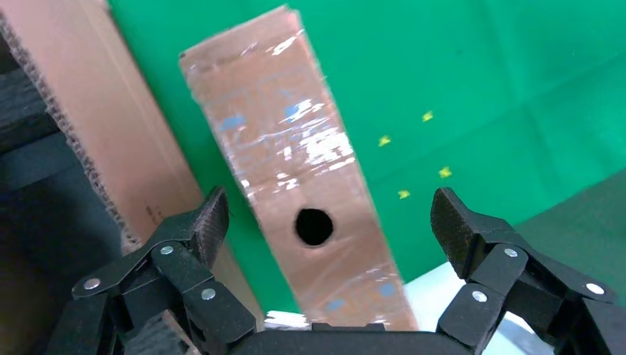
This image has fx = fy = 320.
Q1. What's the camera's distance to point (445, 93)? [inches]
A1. The depth is 15.2 inches.

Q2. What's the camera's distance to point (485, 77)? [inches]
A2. The depth is 15.5 inches.

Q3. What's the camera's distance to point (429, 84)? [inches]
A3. The depth is 14.9 inches.

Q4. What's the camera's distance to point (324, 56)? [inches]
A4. The depth is 13.6 inches.

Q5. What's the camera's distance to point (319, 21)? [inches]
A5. The depth is 13.3 inches.

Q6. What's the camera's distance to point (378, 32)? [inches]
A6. The depth is 13.9 inches.

